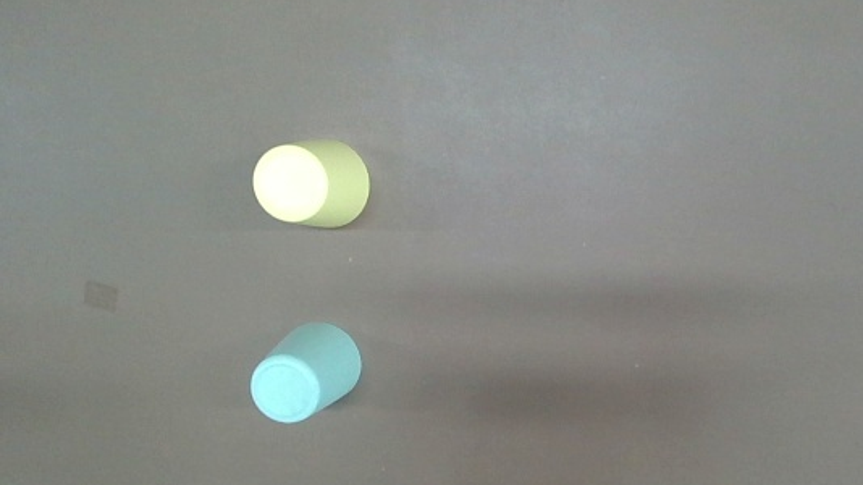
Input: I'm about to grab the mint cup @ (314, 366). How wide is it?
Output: 2.5 inches
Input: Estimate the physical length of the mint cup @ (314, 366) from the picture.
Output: 3.8 inches
